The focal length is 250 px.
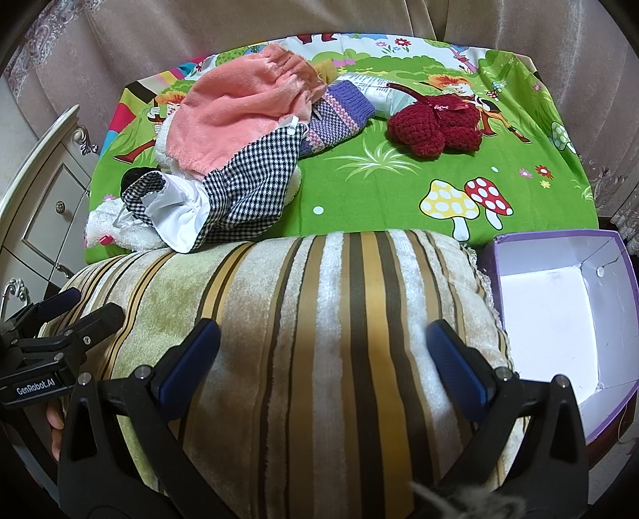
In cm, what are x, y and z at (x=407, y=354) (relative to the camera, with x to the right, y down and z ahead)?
(3.6, 4.5, 9.4)

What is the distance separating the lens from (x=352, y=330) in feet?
0.339

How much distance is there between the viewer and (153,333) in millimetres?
108

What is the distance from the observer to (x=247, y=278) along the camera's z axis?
5.20 inches

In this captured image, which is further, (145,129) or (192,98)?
(145,129)

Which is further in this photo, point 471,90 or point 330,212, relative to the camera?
point 471,90

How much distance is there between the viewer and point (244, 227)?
182 mm

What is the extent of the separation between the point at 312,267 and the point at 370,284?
0.033 metres

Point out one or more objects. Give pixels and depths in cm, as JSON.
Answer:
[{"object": "cartoon-print worktop", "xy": [379, 187], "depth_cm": 23.9}]

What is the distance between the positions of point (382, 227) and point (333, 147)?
0.426ft

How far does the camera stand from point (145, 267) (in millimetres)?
153

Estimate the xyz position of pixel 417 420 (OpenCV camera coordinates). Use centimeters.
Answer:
(3.5, 6.3, 7.0)

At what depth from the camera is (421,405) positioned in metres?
0.075

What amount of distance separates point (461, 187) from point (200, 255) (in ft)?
0.842

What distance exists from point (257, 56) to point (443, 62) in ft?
1.699

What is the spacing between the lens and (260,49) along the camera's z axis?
0.495 m

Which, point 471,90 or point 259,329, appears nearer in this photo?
point 259,329

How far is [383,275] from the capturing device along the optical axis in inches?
4.94
